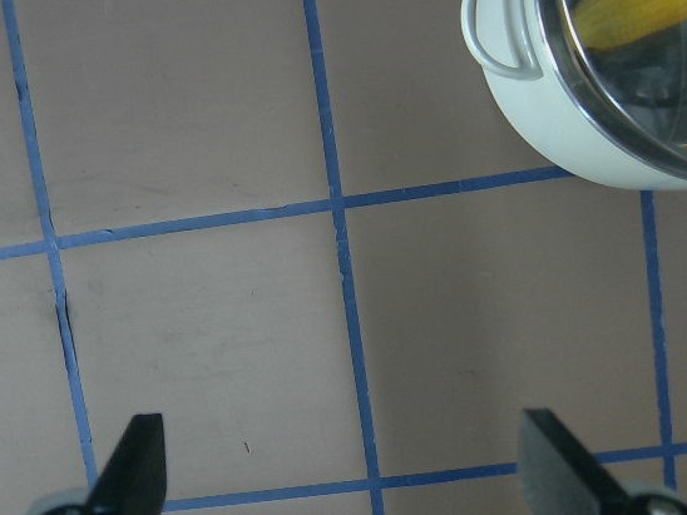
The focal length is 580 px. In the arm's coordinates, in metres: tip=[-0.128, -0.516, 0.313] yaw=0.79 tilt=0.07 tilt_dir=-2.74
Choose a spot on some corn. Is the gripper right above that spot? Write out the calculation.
Corn: at (641, 1)
Going straight down, the gripper lands at: (332, 257)
Offset right in the image ~ 0.190 m
Offset up in the image ~ 0.172 m
Image right, in the arm's axes = (cos(yaw), sin(yaw)) = (cos(0.79), sin(0.79)) = (0.704, 0.710)
Image up, in the arm's axes = (-sin(yaw), cos(yaw)) = (-0.710, 0.704)
Move = offset right * image right + offset up * image up = 0.190 * (0.704, 0.710) + 0.172 * (-0.710, 0.704) = (0.012, 0.256) m
Goal = tip + move = (-0.128, -0.516) + (0.012, 0.256) = (-0.116, -0.260) m
Length of the move = sqrt(0.012**2 + 0.256**2) = 0.256 m
Lined up (within 0.02 m)? 0.256 >= 0.02, so no
